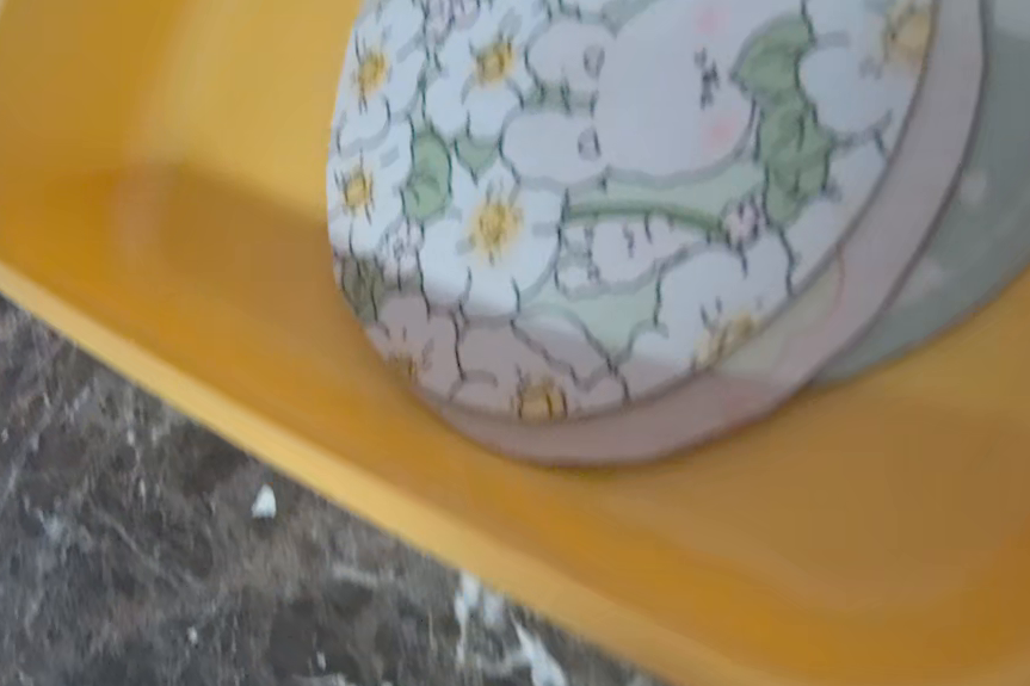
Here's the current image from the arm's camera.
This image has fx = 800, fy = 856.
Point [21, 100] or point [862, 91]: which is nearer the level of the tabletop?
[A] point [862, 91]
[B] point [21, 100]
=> [A] point [862, 91]
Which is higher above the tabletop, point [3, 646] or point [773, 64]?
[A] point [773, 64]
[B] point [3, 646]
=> [A] point [773, 64]
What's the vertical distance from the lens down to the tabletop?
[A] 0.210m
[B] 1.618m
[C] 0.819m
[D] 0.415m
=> [A] 0.210m
